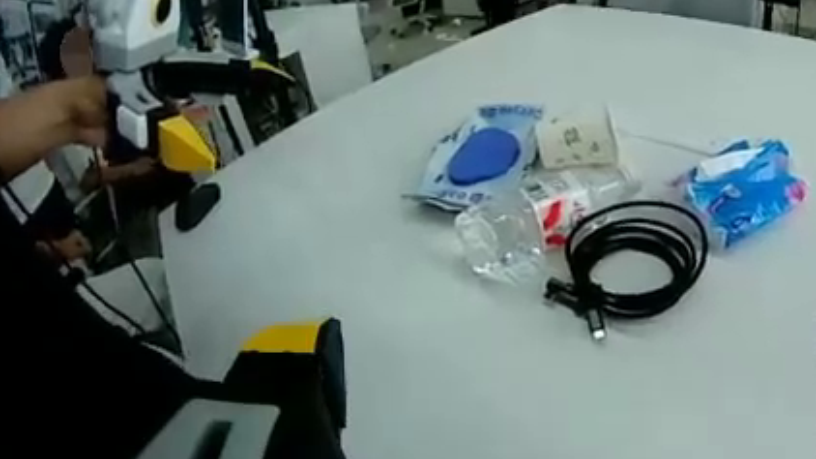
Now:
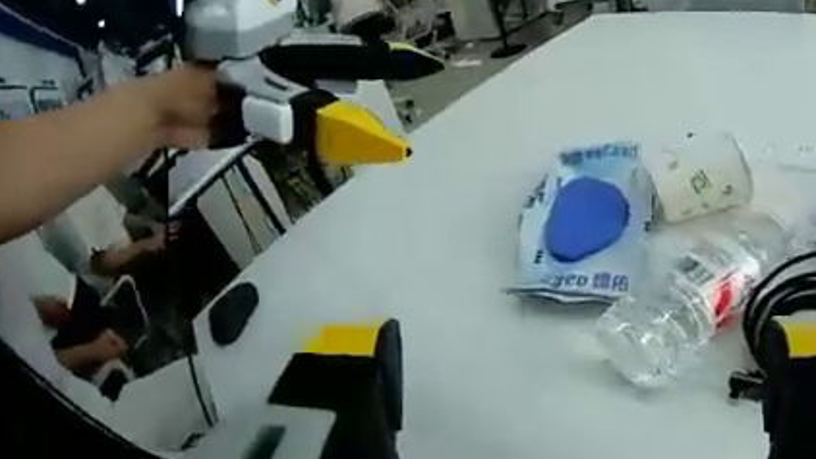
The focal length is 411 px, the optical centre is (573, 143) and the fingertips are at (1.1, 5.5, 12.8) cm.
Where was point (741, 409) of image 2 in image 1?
[553, 310]
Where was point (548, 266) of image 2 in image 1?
[444, 185]
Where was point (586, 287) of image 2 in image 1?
[464, 201]
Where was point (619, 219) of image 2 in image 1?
[509, 160]
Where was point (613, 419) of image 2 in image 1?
[456, 298]
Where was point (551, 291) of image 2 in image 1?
[436, 199]
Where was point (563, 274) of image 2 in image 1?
[450, 190]
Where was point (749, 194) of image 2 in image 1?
[614, 154]
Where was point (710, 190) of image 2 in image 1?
[579, 145]
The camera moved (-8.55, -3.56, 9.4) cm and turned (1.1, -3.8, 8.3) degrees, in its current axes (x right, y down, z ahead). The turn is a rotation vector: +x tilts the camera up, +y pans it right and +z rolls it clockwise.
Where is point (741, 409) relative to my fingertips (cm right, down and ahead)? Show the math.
Same point in image 1: (553, 310)
Lens distortion: too large to triangulate
Depth ~ 21.1 cm
Right of the camera ~ 11.0 cm
Down from the camera ~ 17.4 cm
From the fingertips = (right, down, depth) - fingertips = (11.0, 17.4, 21.1) - (1.1, 5.5, 12.8) = (9.9, 11.9, 8.3) cm
Between the fingers? no
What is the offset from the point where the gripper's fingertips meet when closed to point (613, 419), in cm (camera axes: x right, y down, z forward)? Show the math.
Same point in image 1: (456, 298)
Lens distortion: too large to triangulate
Depth ~ 22.9 cm
Right of the camera ~ 2.7 cm
Down from the camera ~ 18.4 cm
From the fingertips = (right, down, depth) - fingertips = (2.7, 18.4, 22.9) - (1.1, 5.5, 12.8) = (1.6, 12.9, 10.1) cm
Between the fingers? no
